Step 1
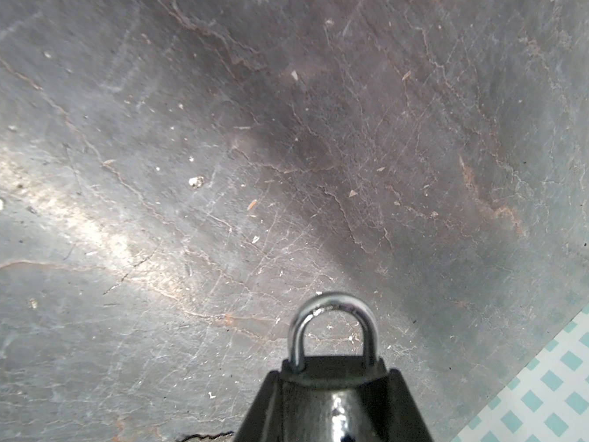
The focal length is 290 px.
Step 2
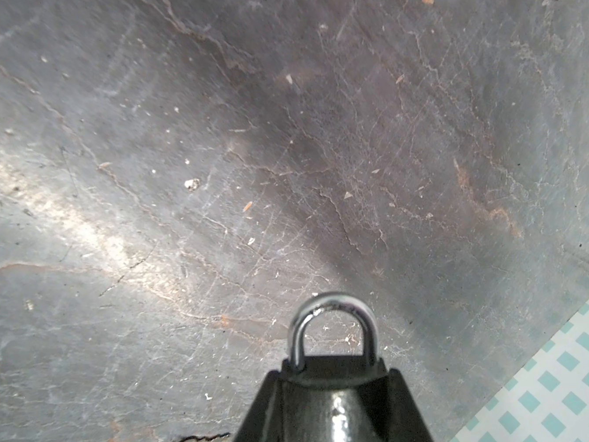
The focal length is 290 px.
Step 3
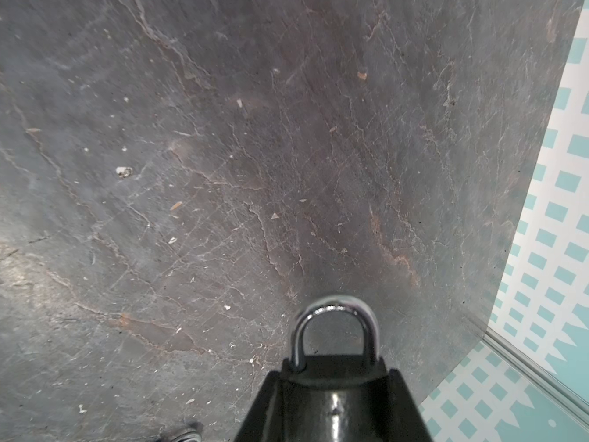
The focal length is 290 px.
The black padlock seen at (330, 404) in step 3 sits 3.0 inches from the camera.
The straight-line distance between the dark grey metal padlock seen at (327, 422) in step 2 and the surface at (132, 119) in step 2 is 5.1 inches.
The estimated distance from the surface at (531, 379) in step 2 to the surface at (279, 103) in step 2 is 31.0 inches.
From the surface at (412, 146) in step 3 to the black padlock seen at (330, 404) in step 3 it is 9.3 inches.
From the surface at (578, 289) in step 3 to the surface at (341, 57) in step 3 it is 24.6 inches.
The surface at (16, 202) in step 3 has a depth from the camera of 5.8 inches.
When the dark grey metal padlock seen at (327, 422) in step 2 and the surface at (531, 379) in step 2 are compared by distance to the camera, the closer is the dark grey metal padlock seen at (327, 422) in step 2.
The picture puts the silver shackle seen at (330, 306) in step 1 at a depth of 3.3 inches.
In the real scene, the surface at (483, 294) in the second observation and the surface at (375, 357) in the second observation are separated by 13.2 inches, point to point.
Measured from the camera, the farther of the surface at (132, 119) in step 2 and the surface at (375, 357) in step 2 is the surface at (132, 119) in step 2.
